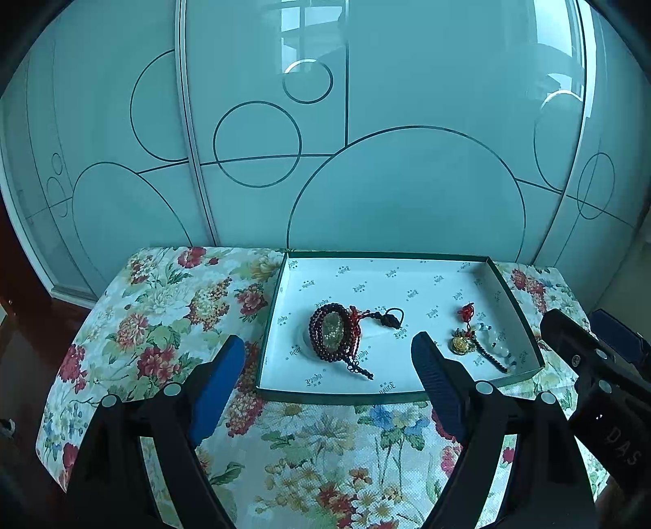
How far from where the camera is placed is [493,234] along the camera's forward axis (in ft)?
1.364

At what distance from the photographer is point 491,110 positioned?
0.267 meters

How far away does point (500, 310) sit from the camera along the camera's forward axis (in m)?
0.309

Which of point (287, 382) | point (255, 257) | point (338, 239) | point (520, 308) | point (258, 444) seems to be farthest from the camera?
point (338, 239)

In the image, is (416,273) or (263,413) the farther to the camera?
(416,273)

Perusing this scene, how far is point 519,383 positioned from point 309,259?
0.343 meters

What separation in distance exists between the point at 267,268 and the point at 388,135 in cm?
27.9

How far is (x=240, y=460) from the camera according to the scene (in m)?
0.177

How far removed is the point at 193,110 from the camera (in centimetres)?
29.9

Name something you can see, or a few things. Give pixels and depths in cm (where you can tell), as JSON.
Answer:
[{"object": "dark red bead bracelet", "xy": [332, 336]}, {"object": "flowered table", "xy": [163, 309], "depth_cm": 31.6}, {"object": "gold pendant", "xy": [460, 344], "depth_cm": 27.0}, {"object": "shallow green-rimmed box", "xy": [346, 397], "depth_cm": 20.6}]

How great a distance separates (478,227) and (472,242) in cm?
3.5

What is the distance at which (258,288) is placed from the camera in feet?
1.160

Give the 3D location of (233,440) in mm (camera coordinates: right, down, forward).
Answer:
(-94, 166, 192)

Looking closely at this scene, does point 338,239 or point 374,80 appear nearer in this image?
point 374,80

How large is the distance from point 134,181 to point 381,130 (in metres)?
0.488

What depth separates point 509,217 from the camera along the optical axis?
1.269 ft

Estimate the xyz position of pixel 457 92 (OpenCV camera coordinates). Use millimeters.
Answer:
(191, -267, 261)

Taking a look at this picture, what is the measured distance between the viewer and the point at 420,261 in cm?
36.2
